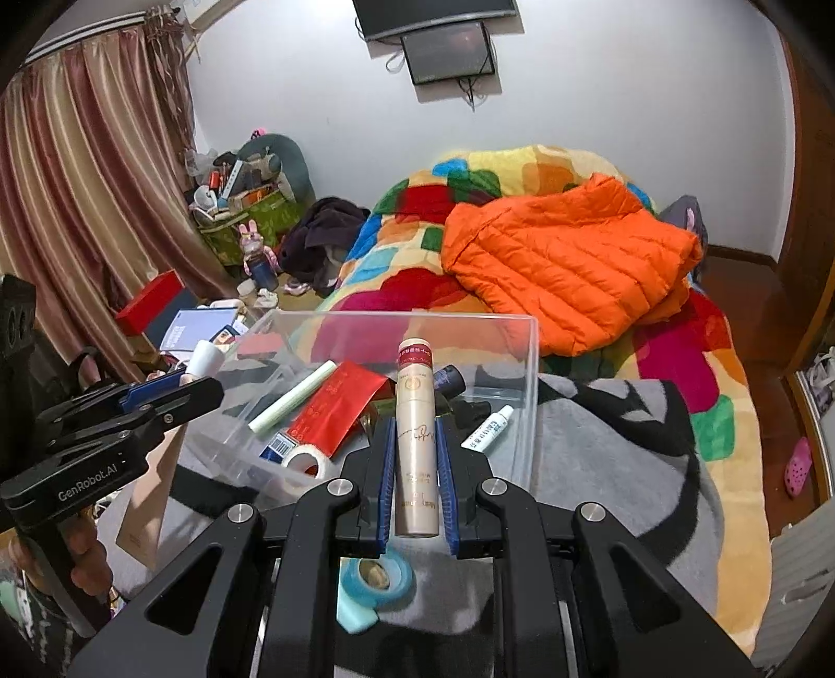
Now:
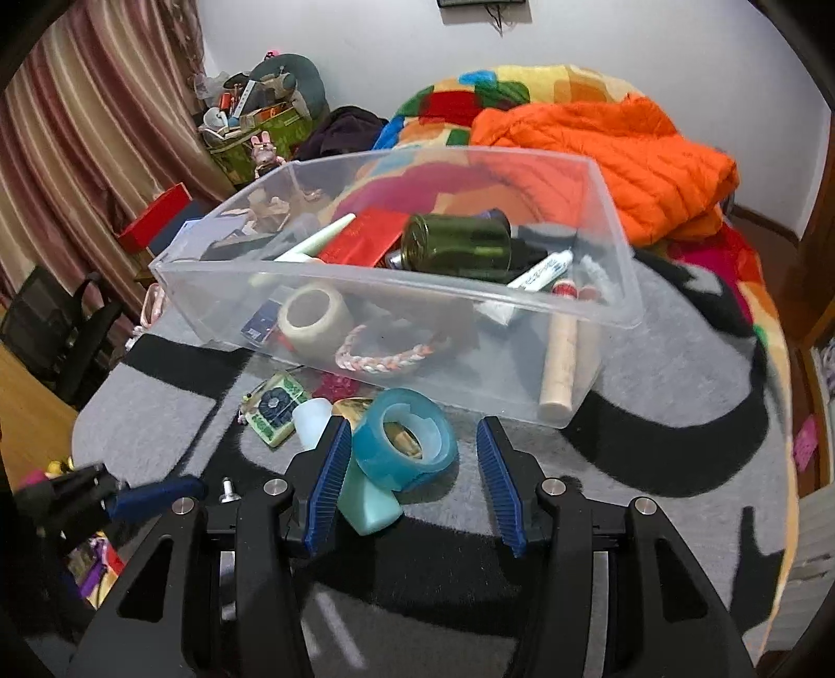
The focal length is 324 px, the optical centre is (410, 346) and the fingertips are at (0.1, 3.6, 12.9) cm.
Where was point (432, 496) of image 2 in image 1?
[398, 607]
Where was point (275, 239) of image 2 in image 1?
[265, 383]
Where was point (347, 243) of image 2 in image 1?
[328, 401]
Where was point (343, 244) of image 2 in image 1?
[325, 401]
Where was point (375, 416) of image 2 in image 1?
[355, 565]
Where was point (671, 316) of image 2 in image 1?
[602, 453]
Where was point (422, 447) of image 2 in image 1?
[389, 577]
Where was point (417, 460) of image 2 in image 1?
[385, 590]
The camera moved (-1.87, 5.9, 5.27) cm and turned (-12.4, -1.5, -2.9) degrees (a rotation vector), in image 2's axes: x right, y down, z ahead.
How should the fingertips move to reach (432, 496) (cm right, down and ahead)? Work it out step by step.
Same point in image 1: (398, 607)
Lens distortion: too large to triangulate
Estimated depth ≈ 12.5 cm
Right of the camera ≈ 0.9 cm
Down from the camera ≈ 6.3 cm
From the fingertips = (right, down, depth) − fingertips = (0.9, 6.3, 12.5) − (0.1, 3.6, 12.9) = (0.8, 2.7, -0.4) cm
Between the fingers? no
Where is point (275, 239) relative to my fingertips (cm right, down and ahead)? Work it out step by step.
Same point in image 1: (265, 383)
Lens distortion: too large to triangulate
Estimated depth ≈ 25.7 cm
Right of the camera ≈ -11.9 cm
Down from the camera ≈ -9.5 cm
From the fingertips = (right, down, depth) − fingertips = (-11.9, -9.5, 25.7) − (0.1, 3.6, 12.9) = (-12.0, -13.1, 12.8) cm
Between the fingers? no
